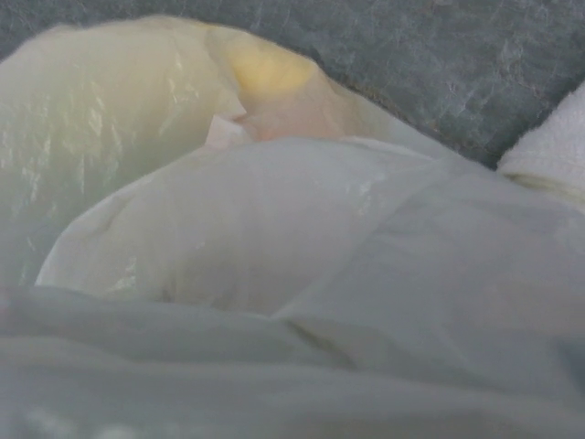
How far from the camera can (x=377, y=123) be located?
7.13 inches

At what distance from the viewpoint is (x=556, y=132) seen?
13.8cm

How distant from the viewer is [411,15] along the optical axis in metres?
0.188

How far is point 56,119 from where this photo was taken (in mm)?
140

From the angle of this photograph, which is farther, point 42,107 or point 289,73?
point 289,73

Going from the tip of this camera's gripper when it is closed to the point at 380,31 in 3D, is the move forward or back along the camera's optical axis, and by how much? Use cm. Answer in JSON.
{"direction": "forward", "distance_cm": 4.2}

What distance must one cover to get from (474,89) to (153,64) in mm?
155

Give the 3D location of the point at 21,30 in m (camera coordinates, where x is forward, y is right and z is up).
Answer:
(0.237, -0.180, 0.127)

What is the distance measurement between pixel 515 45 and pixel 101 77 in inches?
7.66

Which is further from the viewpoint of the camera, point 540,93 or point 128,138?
point 540,93

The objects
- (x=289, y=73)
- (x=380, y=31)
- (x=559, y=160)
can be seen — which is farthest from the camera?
(x=380, y=31)

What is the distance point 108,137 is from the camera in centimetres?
14.5

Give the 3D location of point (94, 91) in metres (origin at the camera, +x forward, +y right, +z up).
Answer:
(0.142, -0.079, 0.052)

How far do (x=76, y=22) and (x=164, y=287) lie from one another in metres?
0.215

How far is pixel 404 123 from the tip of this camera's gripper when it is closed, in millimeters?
99

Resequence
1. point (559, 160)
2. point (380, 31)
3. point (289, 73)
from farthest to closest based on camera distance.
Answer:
1. point (380, 31)
2. point (289, 73)
3. point (559, 160)

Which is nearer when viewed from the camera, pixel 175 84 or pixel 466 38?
pixel 175 84

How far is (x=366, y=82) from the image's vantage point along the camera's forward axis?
0.192 meters

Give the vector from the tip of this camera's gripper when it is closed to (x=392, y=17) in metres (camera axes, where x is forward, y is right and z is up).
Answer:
(0.041, 0.056, 0.129)

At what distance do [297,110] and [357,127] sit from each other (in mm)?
33

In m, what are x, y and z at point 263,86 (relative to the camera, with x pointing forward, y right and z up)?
(0.160, -0.012, 0.060)

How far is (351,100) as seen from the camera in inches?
7.16

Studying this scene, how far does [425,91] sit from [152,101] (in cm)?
13.5

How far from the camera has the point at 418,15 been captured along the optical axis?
187 mm

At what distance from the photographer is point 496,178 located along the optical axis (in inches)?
5.74

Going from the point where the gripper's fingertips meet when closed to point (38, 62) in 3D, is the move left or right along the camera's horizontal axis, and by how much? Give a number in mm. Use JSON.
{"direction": "left", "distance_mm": 96}

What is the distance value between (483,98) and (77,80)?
0.616ft
